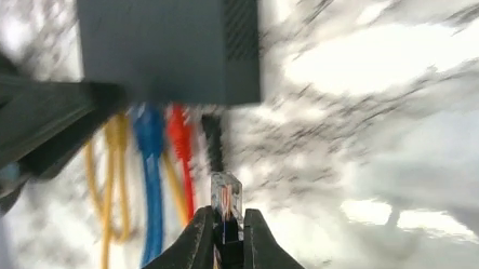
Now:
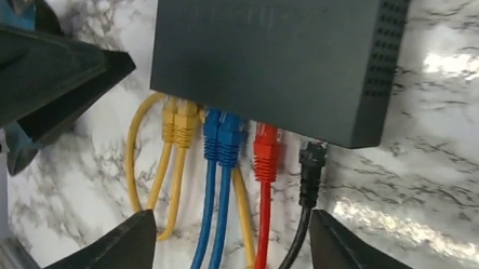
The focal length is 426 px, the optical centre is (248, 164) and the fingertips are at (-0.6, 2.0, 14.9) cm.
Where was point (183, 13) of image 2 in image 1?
[95, 25]
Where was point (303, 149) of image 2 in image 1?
[200, 122]
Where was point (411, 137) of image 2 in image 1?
[281, 90]
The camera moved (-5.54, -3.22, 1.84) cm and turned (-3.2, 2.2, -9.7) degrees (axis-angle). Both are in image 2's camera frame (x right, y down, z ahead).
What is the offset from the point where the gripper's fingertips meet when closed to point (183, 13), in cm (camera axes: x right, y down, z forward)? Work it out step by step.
In image 1: (95, 25)
Lens distortion: small
Corrected for the turn = (95, 25) rotated by (3.2, -2.2, 9.7) degrees = (101, -30)
Shift in x = 101 - 183 = -82 px
Pixels from centre = 101 - 248 = -147 px
Depth = (focal length * move right - pixels from centre * move ahead) / shift = (426 * (-5.54) - (-147) * 1.84) / (-82) = (-2360.04 - (-270.48)) / (-82) = -2089.56 / (-82) = 25.5 cm
Right of the camera = (x - centre x) * depth / focal length = (183 - 248) * 25.5 / 426 = -3.9 cm
Down from the camera = (y - centre y) * depth / focal length = (13 - 164) * 25.5 / 426 = -9.0 cm
Offset = (right, down, depth) - fingertips = (-3.9, -9.0, 25.5) - (-0.6, 2.0, 14.9) = (-3.3, -11.0, 10.6) cm
Is that point where the fingertips would close? no
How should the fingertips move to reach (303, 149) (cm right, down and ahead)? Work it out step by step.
In image 1: (200, 122)
Lens distortion: small
Corrected for the turn = (200, 122) rotated by (3.2, -2.2, 9.7) degrees = (193, 89)
Shift in x = 193 - 303 = -110 px
Pixels from centre = 193 - 248 = -55 px
Depth = (focal length * move right - pixels from centre * move ahead) / shift = (426 * (-5.54) - (-55) * 1.84) / (-110) = (-2360.04 - (-101.2)) / (-110) = -2258.84 / (-110) = 20.5 cm
Right of the camera = (x - centre x) * depth / focal length = (303 - 248) * 20.5 / 426 = 2.6 cm
Down from the camera = (y - centre y) * depth / focal length = (149 - 164) * 20.5 / 426 = -0.7 cm
Offset = (right, down, depth) - fingertips = (2.6, -0.7, 20.5) - (-0.6, 2.0, 14.9) = (3.2, -2.7, 5.6) cm
Is that point where the fingertips would close? no
